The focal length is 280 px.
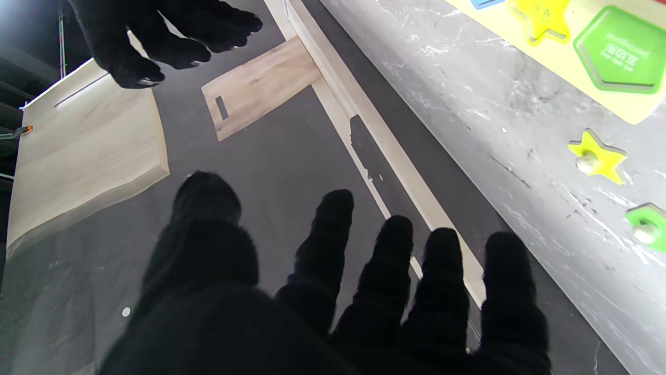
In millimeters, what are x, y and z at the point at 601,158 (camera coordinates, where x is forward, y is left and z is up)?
(201, -190, 18)

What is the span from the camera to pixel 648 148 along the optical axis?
0.163 metres

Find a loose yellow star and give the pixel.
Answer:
(596, 157)

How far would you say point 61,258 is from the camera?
2.410ft

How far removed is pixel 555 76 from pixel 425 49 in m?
0.206

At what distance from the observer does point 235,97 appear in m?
0.756

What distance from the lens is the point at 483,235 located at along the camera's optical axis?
18.95 inches

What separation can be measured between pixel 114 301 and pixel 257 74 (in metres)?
0.643

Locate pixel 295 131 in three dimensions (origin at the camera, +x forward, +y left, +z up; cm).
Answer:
(67.6, 9.4, 12.5)

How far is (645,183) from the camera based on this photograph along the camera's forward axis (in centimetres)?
17.8

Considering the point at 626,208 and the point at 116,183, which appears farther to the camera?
the point at 116,183

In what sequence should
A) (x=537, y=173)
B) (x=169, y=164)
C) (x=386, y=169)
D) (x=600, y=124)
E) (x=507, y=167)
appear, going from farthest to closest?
1. (x=169, y=164)
2. (x=386, y=169)
3. (x=507, y=167)
4. (x=537, y=173)
5. (x=600, y=124)

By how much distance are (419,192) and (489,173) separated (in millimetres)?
138

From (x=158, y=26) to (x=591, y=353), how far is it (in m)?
0.617

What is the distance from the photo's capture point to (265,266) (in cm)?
59.7

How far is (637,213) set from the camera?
19.7 centimetres

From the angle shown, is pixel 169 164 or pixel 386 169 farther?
pixel 169 164

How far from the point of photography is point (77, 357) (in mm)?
624
